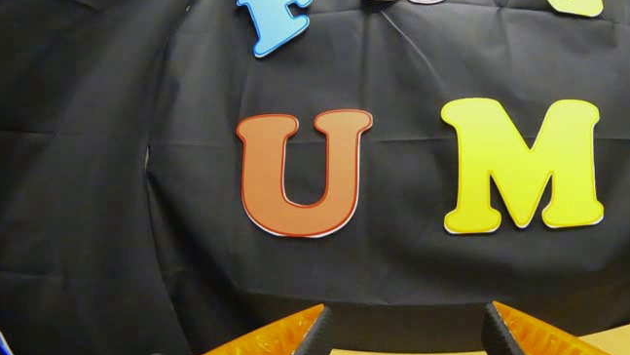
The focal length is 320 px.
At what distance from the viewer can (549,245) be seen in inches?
18.67

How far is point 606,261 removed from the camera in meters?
0.415

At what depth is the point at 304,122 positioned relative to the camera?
72.1cm

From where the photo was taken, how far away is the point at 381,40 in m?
0.678

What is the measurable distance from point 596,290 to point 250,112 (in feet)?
3.142

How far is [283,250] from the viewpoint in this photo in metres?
0.700

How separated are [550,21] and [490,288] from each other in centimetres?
75.0

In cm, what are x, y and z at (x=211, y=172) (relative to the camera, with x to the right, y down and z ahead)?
(-27.1, -1.6, 78.0)

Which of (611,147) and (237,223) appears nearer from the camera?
(611,147)

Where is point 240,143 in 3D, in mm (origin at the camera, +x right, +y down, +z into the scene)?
(-198, -96, 792)

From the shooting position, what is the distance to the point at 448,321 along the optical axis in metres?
0.561

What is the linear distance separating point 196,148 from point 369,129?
451mm

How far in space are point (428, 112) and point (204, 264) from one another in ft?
2.286

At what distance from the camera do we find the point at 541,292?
1.562ft

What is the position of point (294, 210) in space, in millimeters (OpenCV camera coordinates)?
(-48, 82, 703)

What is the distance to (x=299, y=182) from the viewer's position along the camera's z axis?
2.333 feet

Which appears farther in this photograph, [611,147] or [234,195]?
[234,195]

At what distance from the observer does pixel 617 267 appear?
403 millimetres

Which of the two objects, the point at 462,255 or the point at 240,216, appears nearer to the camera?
the point at 462,255

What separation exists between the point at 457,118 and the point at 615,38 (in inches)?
20.33

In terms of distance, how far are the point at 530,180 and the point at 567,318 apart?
1.232ft
